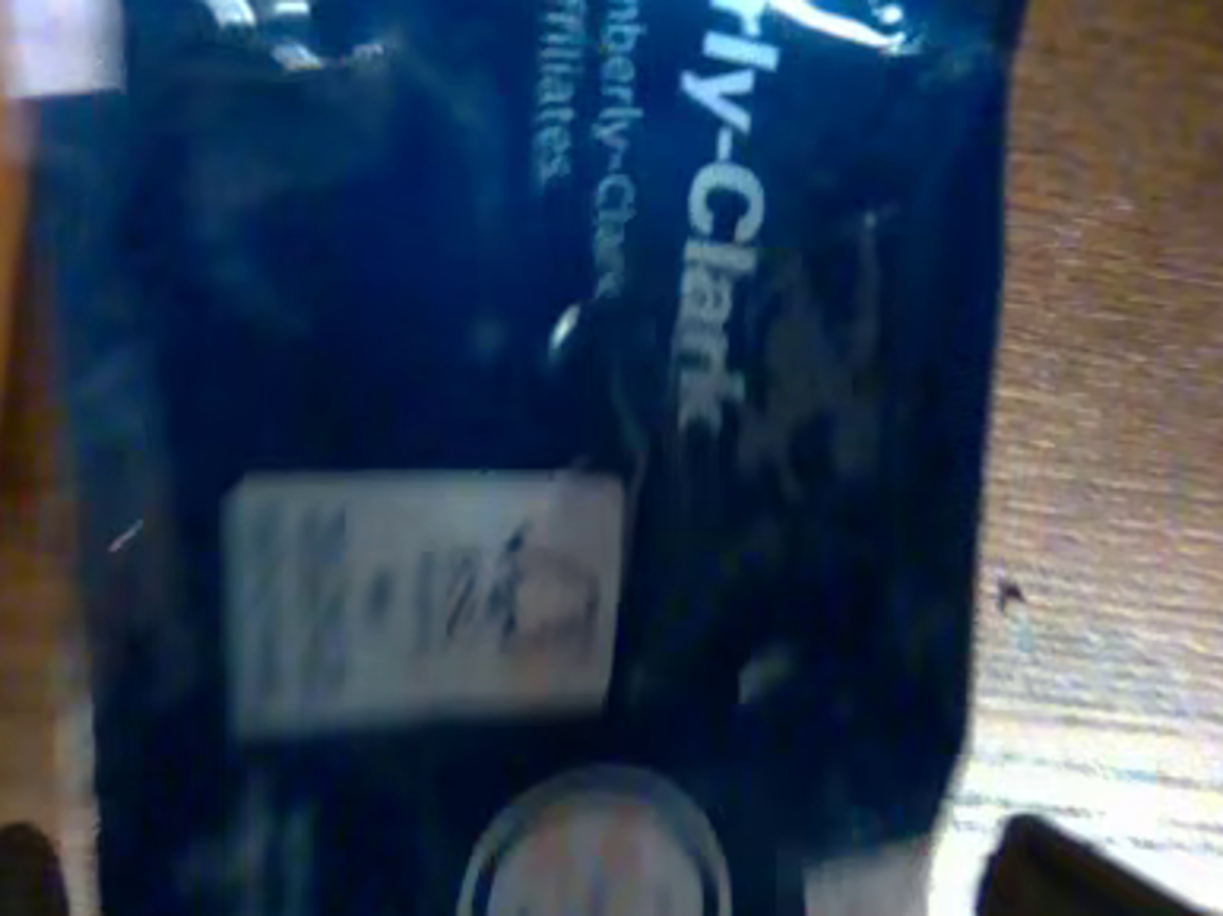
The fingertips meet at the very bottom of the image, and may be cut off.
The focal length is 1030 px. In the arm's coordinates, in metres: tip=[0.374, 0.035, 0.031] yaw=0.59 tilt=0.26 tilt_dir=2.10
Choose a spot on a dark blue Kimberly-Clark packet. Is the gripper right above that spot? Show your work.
Dark blue Kimberly-Clark packet: at (518, 239)
Spot straight below the gripper: (543, 878)
Offset right in the picture: about -0.002 m
Offset up in the picture: about 0.054 m
Picture right, in the arm's axes = (cos(yaw), sin(yaw)) = (cos(0.59), sin(0.59)) = (0.831, 0.556)
Picture up, in the arm's axes = (-sin(yaw), cos(yaw)) = (-0.556, 0.831)
Move = offset right * picture right + offset up * picture up = -0.002 * (0.831, 0.556) + 0.054 * (-0.556, 0.831) = (-0.032, 0.044) m
New position = tip + move = (0.374, 0.035) + (-0.032, 0.044) = (0.342, 0.079) m
Distance to move = sqrt((-0.032)^2 + 0.044^2) = 0.054 m
Lined up (within 0.02 m)? 0.054 >= 0.02, so no
